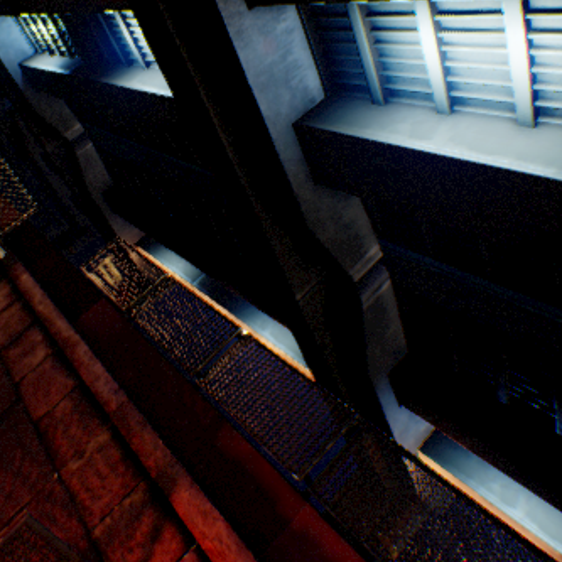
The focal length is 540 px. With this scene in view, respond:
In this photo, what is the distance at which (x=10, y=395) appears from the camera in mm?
9736

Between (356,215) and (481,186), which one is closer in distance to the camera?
(481,186)

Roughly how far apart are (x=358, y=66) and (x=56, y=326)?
946 centimetres

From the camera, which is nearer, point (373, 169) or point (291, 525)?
point (291, 525)

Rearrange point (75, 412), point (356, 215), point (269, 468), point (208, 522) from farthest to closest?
1. point (356, 215)
2. point (75, 412)
3. point (269, 468)
4. point (208, 522)

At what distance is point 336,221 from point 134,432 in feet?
33.7

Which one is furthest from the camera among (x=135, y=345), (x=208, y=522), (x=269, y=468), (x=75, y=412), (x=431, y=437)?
(x=431, y=437)

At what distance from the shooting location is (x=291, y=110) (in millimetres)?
13906

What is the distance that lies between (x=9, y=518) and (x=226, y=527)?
11.7 feet

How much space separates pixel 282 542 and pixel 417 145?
8.13 m

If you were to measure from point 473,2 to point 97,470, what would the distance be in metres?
10.4

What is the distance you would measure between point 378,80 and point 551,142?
13.6 ft

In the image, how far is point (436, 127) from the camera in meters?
12.0

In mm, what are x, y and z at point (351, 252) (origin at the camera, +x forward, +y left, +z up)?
(17809, -2108, 1051)

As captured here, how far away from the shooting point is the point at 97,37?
73.9ft

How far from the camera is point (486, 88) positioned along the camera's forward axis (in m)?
11.5

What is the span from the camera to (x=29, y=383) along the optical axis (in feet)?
31.9

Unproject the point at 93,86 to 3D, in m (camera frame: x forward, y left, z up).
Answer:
(23.64, 8.93, 9.28)

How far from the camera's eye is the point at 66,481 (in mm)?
8118

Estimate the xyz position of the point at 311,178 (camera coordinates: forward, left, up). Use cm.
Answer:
(1535, -79, 299)

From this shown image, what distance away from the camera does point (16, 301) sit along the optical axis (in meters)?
11.7

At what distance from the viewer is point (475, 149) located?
11.1 meters
